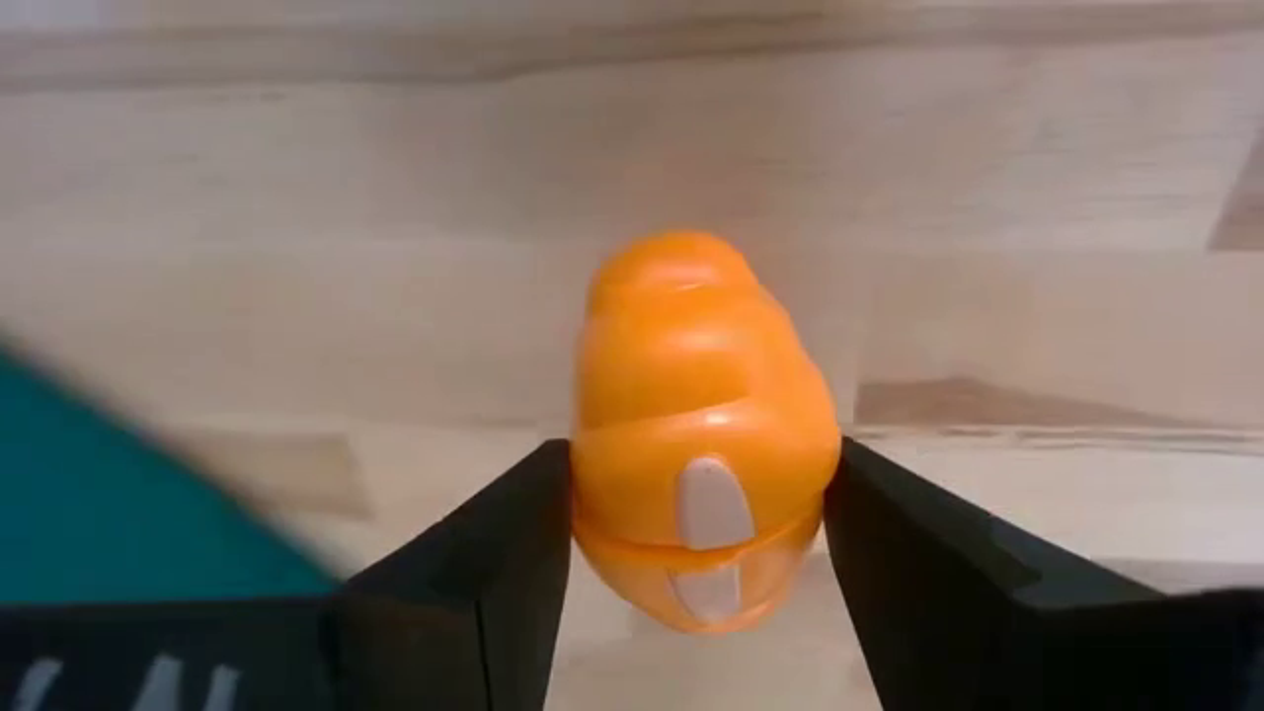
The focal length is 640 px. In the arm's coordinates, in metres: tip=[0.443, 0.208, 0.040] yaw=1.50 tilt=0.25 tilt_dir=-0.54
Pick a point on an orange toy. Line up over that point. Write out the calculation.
Orange toy: pixel (704, 443)
Going straight down, the gripper lands at: (707, 467)
Gap right in the picture ≈ -0.001 m
Gap up in the picture ≈ 0.019 m
Picture right, in the arm's axes = (cos(yaw), sin(yaw)) = (cos(1.50), sin(1.50)) = (0.071, 0.997)
Picture up, in the arm's axes = (-sin(yaw), cos(yaw)) = (-0.997, 0.071)
Move = gap right × picture right + gap up × picture up = -0.001 × (0.071, 0.997) + 0.019 × (-0.997, 0.071) = (-0.019, 0.000) m
Target = tip + move = (0.443, 0.208) + (-0.019, 0.000) = (0.424, 0.208) m
Length of the move = √((-0.019)² + 0.000²) = 0.019 m
Lined up to begin with (within 0.02 m)? 0.019 < 0.02, so yes
